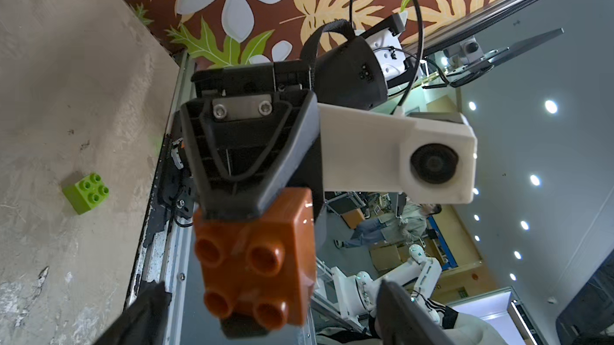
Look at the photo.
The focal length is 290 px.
pointing at the orange lego cube: required horizontal and vertical move
Answer in a sentence. Before approaching the orange lego cube, the arm must first move 0.2 inches to the left and 0.9 inches up.
What's the depth of the orange lego cube in this frame? Answer in a sentence. Looking through the camera, the orange lego cube is about 3.2 inches away.
